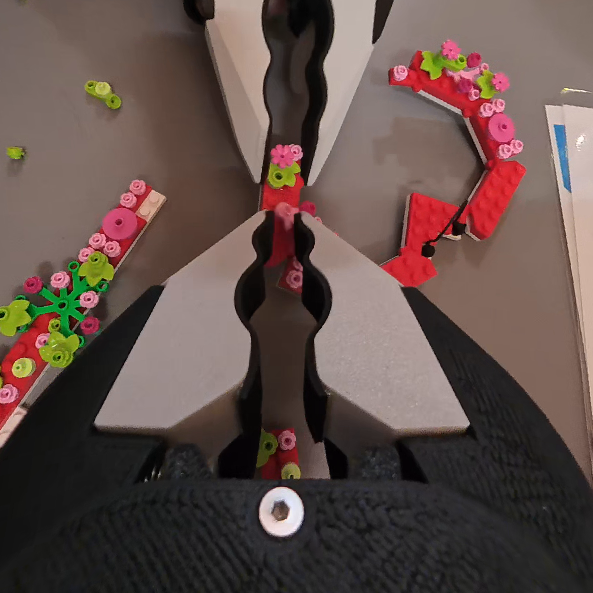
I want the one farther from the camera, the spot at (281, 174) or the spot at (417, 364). the spot at (281, 174)
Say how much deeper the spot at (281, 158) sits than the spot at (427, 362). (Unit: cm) approx. 7.0 cm
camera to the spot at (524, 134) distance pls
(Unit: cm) approx. 21.7 cm
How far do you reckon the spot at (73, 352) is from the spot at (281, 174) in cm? approx. 11.6 cm
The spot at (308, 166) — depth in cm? approx. 16.2 cm
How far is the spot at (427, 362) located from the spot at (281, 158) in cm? approx. 10.4 cm
